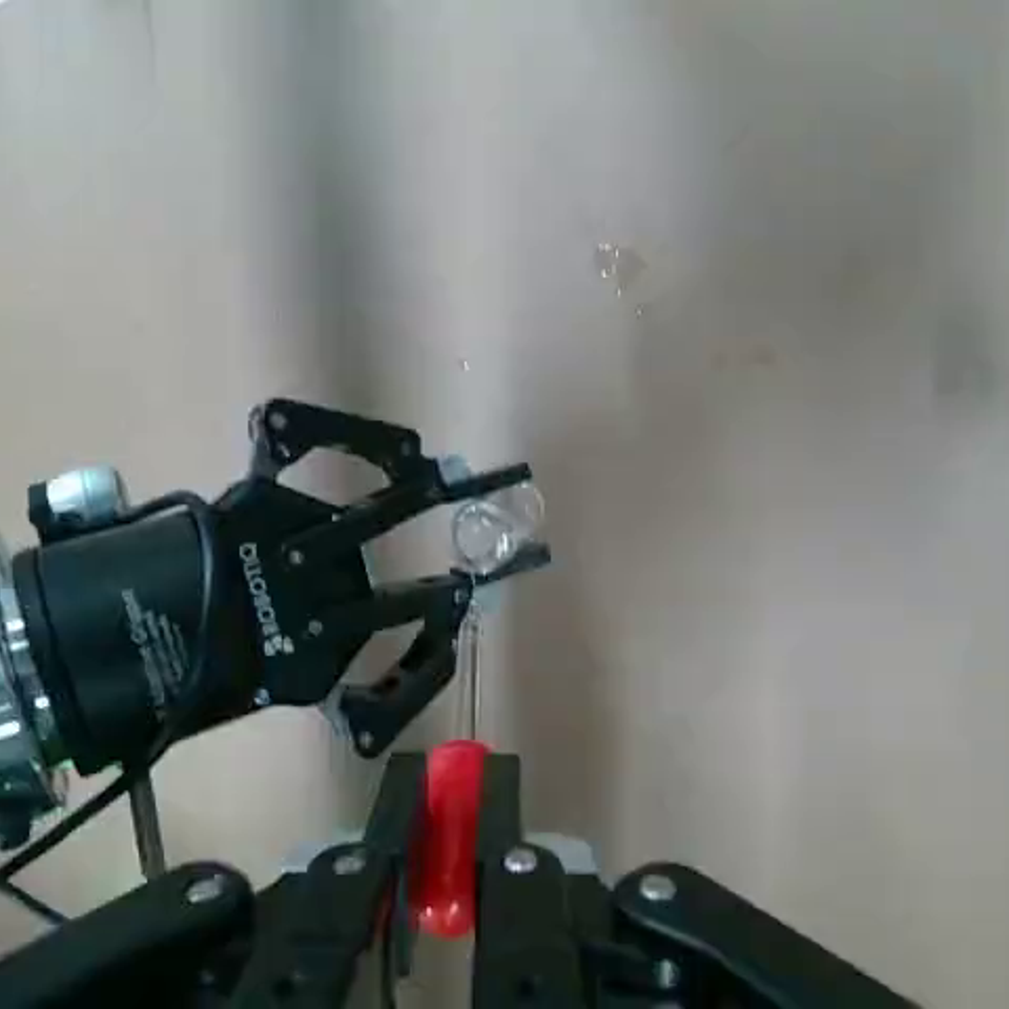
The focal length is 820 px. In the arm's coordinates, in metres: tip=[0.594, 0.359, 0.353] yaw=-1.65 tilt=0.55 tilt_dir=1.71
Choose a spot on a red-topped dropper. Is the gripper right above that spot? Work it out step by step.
Red-topped dropper: at (448, 852)
Where the gripper would land: (818, 478)
Offset right in the picture ≈ 0.012 m, ignoring height (the point only appears left of the landing spot because of the viewpoint)
Offset up in the picture ≈ 0.004 m
Picture right, in the arm's axes = (cos(yaw), sin(yaw)) = (cos(-1.65), sin(-1.65)) = (-0.079, -0.997)
Picture up, in the arm's axes = (-sin(yaw), cos(yaw)) = (0.997, -0.079)
Move = offset right × picture right + offset up × picture up = 0.012 × (-0.079, -0.997) + 0.004 × (0.997, -0.079) = (0.003, -0.012) m
New position = tip + move = (0.594, 0.359) + (0.003, -0.012) = (0.597, 0.347) m
Distance to move = √(0.003² + (-0.012)²) = 0.012 m
Lined up (within 0.02 m)? 0.012 < 0.02, so yes
